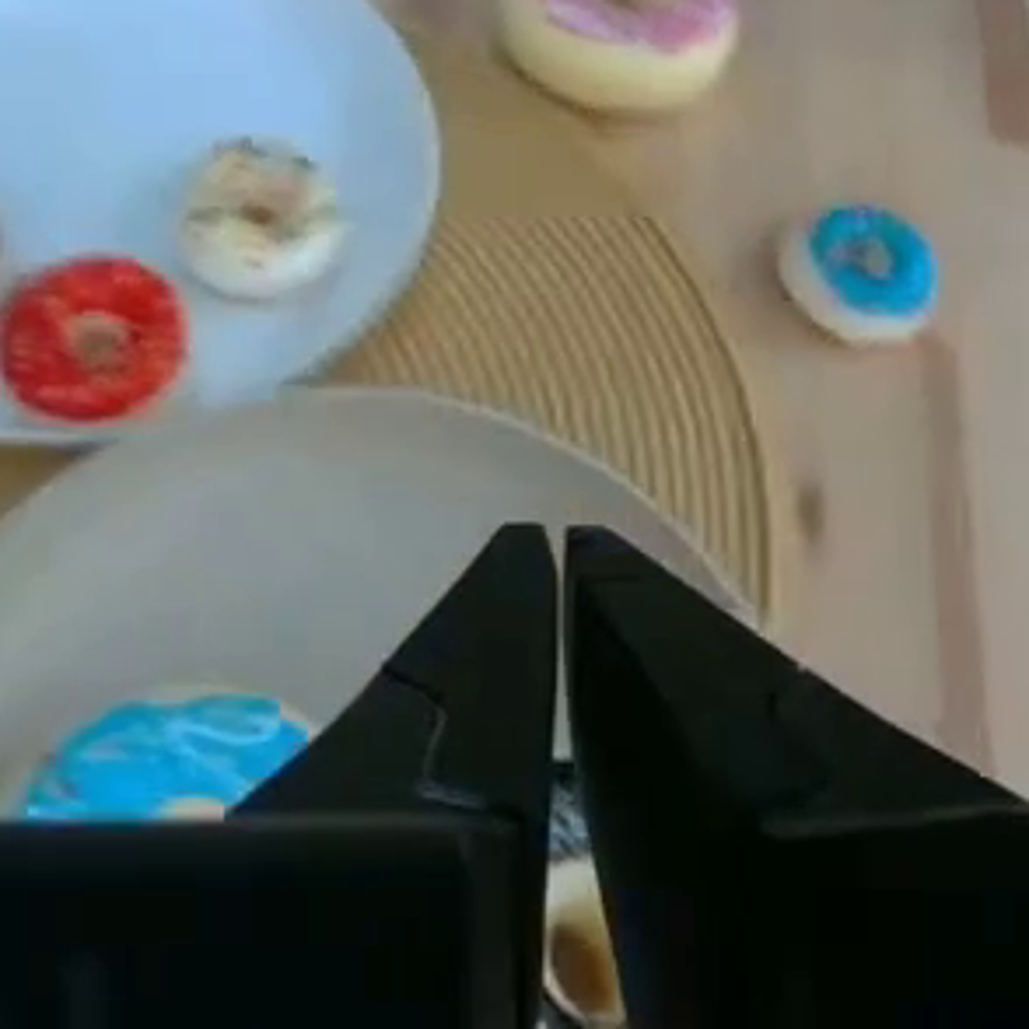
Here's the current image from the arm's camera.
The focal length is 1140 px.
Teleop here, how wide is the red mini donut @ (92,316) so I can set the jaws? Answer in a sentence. Measured across, the red mini donut @ (92,316) comes to 4.5 centimeters.
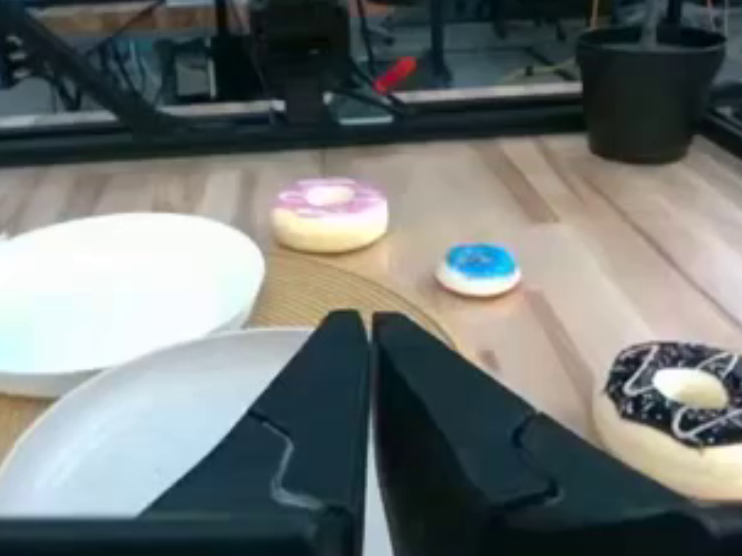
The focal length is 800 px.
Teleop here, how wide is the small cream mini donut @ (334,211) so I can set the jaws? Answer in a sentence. Measured across, the small cream mini donut @ (334,211) comes to 7.9 centimeters.
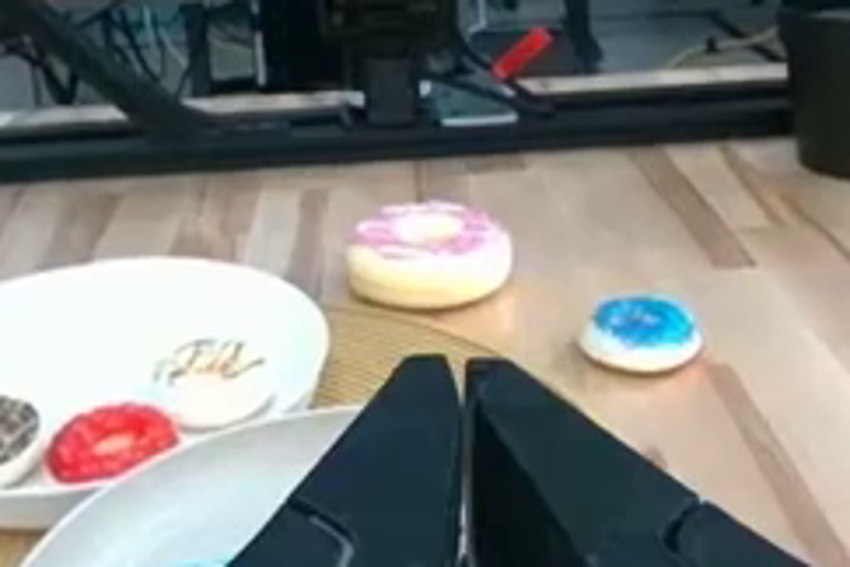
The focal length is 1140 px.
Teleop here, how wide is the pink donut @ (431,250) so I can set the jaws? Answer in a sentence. Measured across, the pink donut @ (431,250) comes to 7.7 centimeters.
